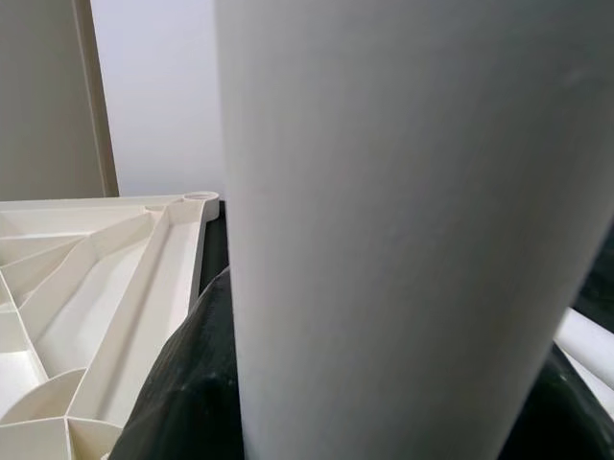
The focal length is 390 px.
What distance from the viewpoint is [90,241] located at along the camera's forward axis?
434 millimetres

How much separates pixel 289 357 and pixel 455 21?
0.046 metres

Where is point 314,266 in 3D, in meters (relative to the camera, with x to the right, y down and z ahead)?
(0.001, 0.005, 0.049)

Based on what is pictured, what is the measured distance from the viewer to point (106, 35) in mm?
606

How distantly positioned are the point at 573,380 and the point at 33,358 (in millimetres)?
327

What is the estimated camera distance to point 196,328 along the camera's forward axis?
0.065 meters

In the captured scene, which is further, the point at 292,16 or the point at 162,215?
the point at 162,215

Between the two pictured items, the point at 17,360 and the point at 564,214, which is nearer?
the point at 564,214

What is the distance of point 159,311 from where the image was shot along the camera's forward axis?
0.317m

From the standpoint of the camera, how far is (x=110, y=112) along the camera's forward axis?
0.640 m

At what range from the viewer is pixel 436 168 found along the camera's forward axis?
0.043m

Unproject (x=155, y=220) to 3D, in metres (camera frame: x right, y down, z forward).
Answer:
(-0.204, -0.004, 0.521)

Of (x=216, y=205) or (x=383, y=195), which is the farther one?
(x=216, y=205)

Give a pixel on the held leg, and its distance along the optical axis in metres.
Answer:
(384, 230), 0.046 metres

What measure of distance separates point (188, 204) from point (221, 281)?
20.35 inches

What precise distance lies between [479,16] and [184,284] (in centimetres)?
36.1

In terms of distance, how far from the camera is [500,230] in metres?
0.045

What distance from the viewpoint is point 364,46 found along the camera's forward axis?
0.040 meters
